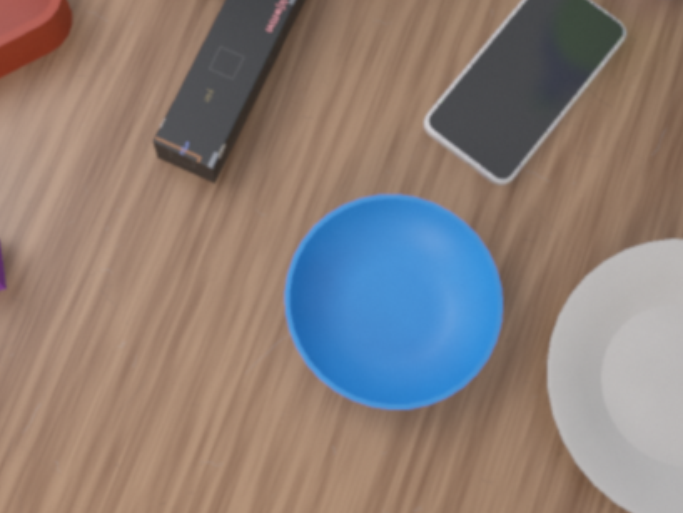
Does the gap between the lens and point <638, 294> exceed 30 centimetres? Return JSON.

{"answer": true}

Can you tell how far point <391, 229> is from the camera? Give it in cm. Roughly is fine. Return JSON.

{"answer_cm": 66}

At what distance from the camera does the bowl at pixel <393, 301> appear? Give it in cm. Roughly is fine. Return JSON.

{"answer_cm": 66}

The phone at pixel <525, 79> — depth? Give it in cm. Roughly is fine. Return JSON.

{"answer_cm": 70}

